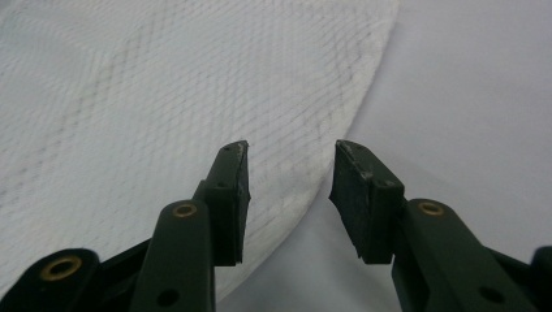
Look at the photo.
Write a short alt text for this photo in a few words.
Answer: Black gripper above white textured cloth
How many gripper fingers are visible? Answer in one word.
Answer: Two
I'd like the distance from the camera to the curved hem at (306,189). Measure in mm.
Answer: 127mm
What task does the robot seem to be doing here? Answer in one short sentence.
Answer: It seems to be reaching to grasp the edge of a white textured cloth.
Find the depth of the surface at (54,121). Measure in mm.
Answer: 171mm
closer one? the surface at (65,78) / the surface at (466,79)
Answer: the surface at (466,79)
